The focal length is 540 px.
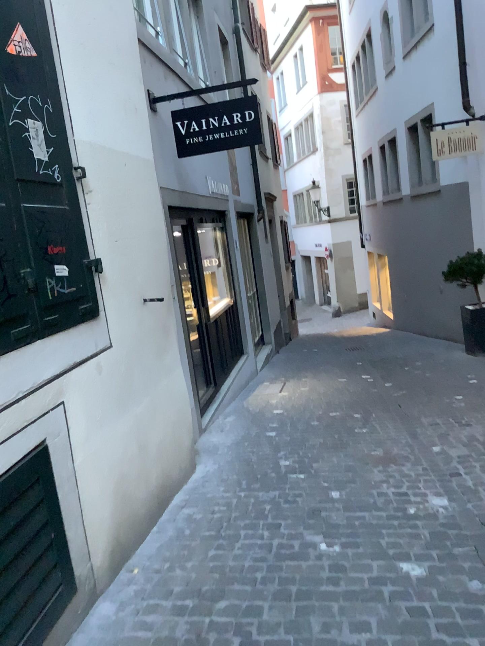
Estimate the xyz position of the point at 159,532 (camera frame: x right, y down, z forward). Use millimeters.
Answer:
(-438, 1154, 2869)

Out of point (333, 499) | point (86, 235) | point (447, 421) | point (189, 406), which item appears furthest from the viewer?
point (447, 421)

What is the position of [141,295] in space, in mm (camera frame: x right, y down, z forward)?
(-564, -117, 3043)

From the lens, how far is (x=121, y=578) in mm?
2430

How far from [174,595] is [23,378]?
1133 millimetres

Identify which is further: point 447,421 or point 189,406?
point 447,421

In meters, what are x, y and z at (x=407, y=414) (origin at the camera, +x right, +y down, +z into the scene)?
(1.49, 0.88, 4.86)

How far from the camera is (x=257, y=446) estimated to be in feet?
14.3

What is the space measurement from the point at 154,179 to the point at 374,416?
2.90 metres

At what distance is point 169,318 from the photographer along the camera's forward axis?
3475mm

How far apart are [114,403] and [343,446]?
85.8 inches

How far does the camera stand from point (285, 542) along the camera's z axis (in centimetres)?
266

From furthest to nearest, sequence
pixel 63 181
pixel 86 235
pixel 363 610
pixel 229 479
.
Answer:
pixel 229 479, pixel 86 235, pixel 63 181, pixel 363 610

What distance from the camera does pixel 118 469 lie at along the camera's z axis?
8.46ft

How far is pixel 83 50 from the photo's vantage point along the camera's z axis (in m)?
2.61

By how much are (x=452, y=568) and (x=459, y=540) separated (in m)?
0.27

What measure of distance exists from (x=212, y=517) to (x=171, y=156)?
3.15 meters

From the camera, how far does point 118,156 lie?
2955 millimetres

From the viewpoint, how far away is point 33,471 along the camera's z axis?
6.18 feet

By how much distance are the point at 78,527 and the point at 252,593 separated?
770mm

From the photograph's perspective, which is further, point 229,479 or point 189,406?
point 189,406

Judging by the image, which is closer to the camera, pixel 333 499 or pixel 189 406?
pixel 333 499

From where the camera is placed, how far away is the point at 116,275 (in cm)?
274
